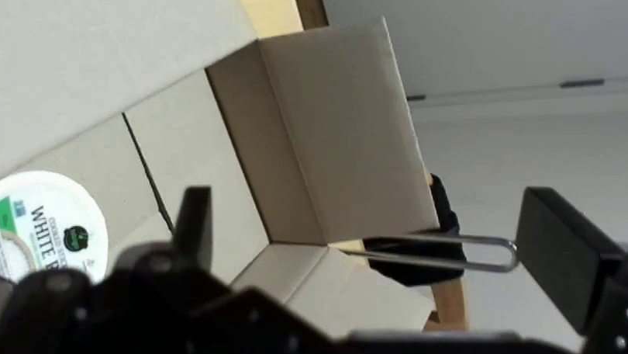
Question: Compute the norm of the vector from point column 273, row 172 to the round white-lidded container near column 36, row 205. (Unit: feet) Leave out the unit.
Answer: 1.0

Question: Give the depth of the round white-lidded container near column 36, row 205 relative to the camera. (Unit: feet) Leave out the unit.
Answer: 1.5

Question: What's the distance to point column 605, row 108 from the camera position? (Unit: feet) Leave out the unit.
Answer: 7.3

Question: Tell me how far into the scene point column 115, row 26 sits, measured from the camera. (Unit: feet) Leave out the unit.
Answer: 1.5

Question: How far into the scene is point column 623, row 61, counting from the camera? (Unit: feet) Leave out the unit.
Answer: 7.0

Question: Which one is closer up, point column 588, row 132 or point column 273, row 172?
Answer: point column 273, row 172

Question: Which has the lower depth value, point column 308, row 310 or point column 481, row 153?
Answer: point column 308, row 310

